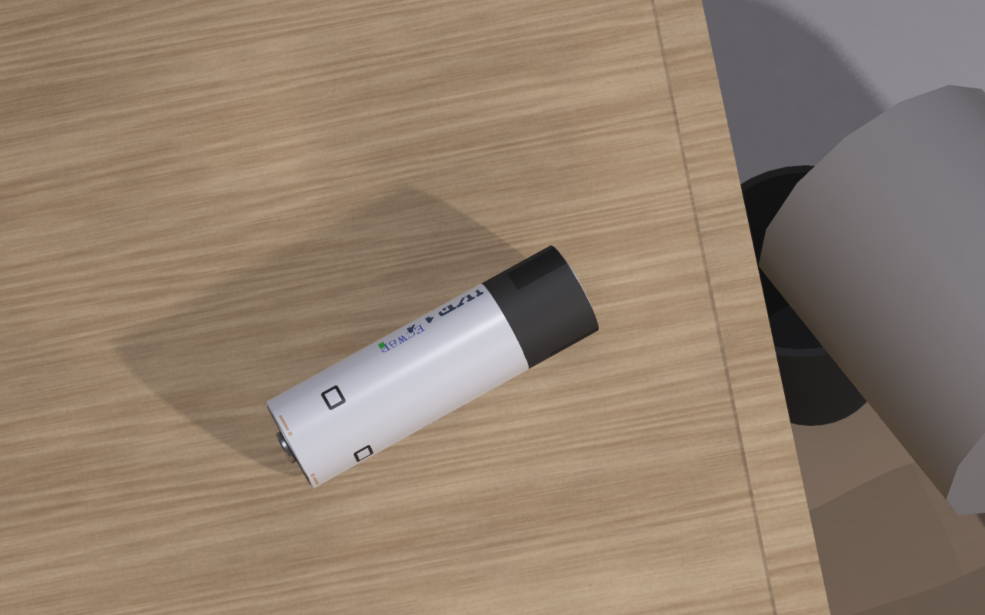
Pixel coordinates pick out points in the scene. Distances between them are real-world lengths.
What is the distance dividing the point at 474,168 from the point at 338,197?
3.1 cm

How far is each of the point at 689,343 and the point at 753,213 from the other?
1.413 ft

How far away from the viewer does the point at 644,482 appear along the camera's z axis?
23.29 inches

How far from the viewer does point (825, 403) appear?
1.040 metres

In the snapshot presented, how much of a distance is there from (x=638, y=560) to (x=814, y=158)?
553 millimetres

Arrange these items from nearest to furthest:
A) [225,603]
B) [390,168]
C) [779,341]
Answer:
1. [225,603]
2. [390,168]
3. [779,341]

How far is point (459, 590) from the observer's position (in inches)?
23.10

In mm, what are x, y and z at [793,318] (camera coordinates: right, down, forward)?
(116, 4, 1082)

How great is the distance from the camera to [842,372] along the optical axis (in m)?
1.009

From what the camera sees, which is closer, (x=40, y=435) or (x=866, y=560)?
(x=40, y=435)

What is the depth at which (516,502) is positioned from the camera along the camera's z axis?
594mm

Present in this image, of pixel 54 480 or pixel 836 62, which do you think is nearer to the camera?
pixel 54 480

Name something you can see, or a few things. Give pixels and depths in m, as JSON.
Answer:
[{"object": "battery", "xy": [432, 366], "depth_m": 0.588}]

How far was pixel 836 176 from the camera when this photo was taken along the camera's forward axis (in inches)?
28.94

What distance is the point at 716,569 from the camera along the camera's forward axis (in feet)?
1.905

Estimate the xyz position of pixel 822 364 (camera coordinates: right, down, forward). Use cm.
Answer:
(11.6, 2.0, 99.3)

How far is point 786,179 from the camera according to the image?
102.0cm

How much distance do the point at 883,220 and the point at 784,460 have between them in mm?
154
